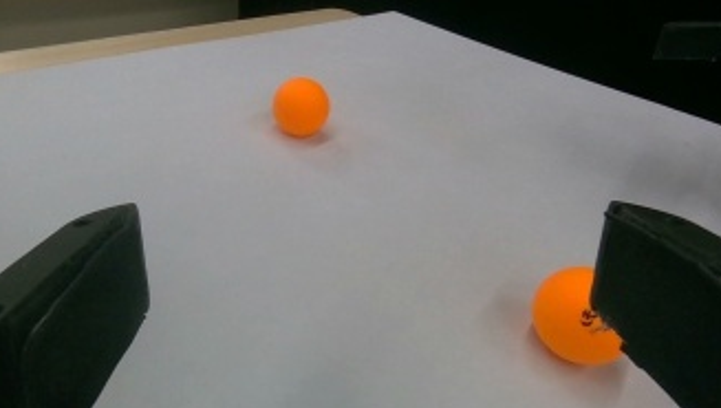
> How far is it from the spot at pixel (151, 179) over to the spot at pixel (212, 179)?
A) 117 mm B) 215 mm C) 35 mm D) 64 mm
C
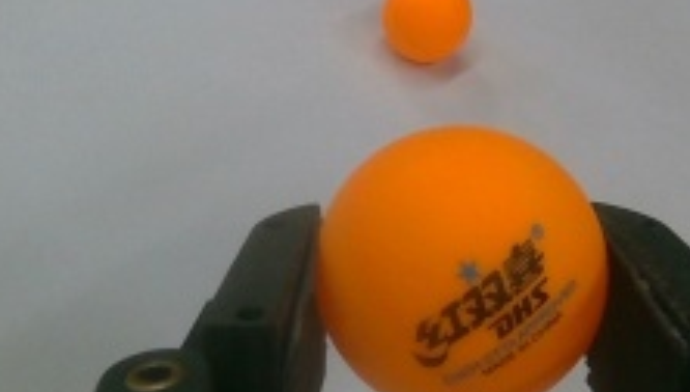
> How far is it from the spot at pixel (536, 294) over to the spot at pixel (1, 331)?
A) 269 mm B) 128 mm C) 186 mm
C
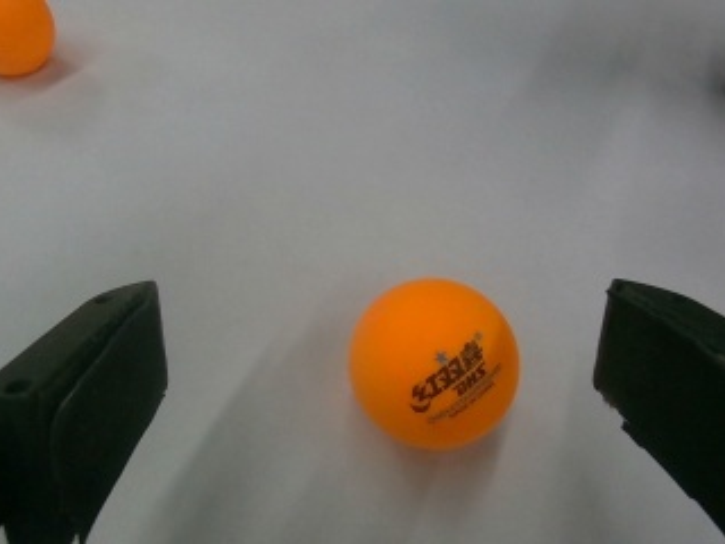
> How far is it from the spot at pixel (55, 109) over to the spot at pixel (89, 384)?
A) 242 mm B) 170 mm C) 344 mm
B
